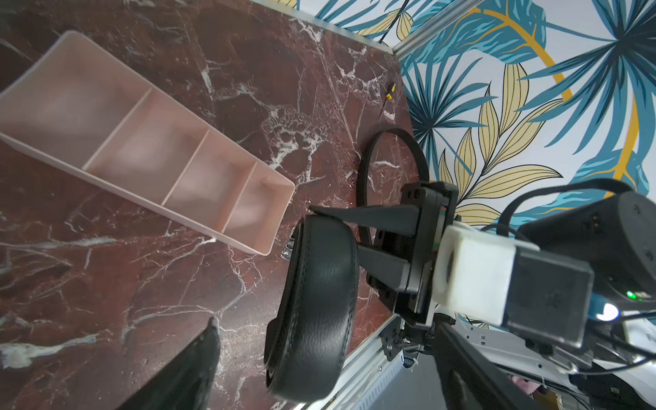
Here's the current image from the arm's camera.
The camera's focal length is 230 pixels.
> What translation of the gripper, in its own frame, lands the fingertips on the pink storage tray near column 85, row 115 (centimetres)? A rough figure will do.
Estimate: 30 cm to the left, 5 cm up and 23 cm forward.
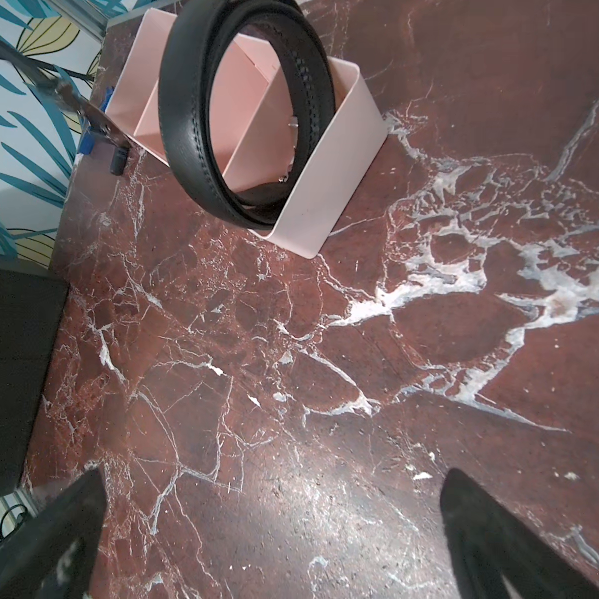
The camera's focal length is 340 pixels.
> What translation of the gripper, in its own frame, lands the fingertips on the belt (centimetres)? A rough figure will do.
Estimate: 3 cm to the left, 12 cm up and 13 cm forward.
